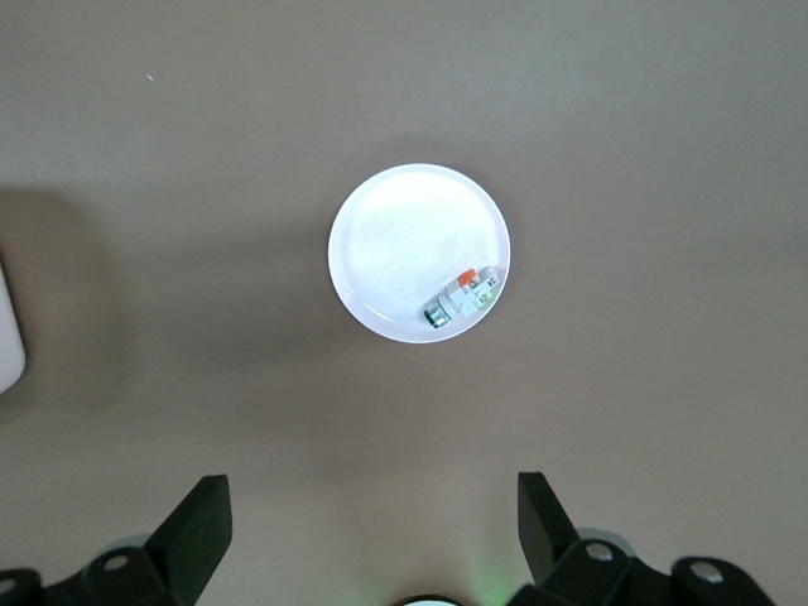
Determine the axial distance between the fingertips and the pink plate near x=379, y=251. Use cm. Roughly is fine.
36
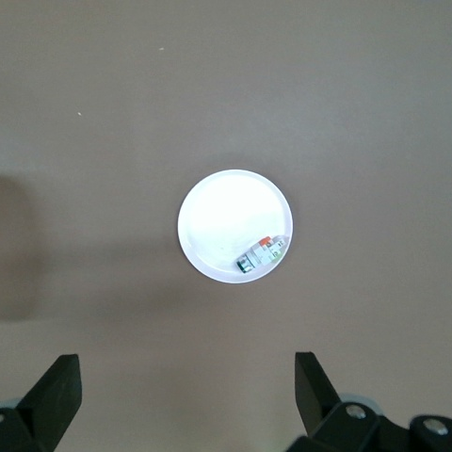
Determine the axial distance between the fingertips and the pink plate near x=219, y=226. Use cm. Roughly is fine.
44
